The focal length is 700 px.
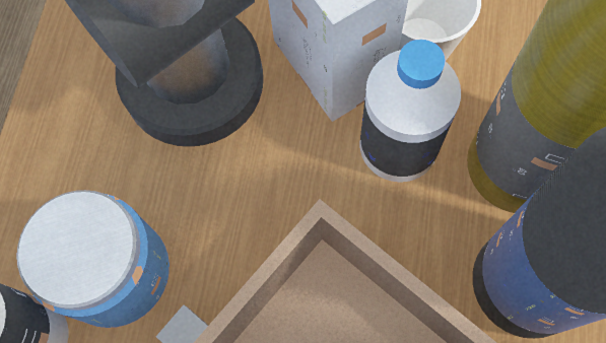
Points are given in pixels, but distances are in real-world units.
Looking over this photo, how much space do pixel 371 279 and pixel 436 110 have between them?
6.22 inches

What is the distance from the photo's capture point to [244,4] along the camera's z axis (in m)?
0.488

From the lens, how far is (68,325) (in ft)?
1.848

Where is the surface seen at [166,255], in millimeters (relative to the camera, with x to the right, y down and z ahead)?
(-109, 67, 567)

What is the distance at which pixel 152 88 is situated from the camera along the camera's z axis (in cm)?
57.8

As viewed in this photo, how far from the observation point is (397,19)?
1.653ft

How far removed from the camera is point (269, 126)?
611 millimetres

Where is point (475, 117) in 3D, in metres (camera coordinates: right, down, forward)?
(0.150, -0.047, 0.607)

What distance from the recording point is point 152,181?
1.965ft

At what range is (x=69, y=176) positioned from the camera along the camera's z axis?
60.3 cm

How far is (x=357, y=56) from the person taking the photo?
519 mm

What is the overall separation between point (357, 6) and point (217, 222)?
0.741 ft

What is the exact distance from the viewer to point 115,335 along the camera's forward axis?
1.836ft

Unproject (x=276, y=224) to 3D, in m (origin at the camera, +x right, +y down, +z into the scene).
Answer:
(-0.022, 0.044, 0.583)
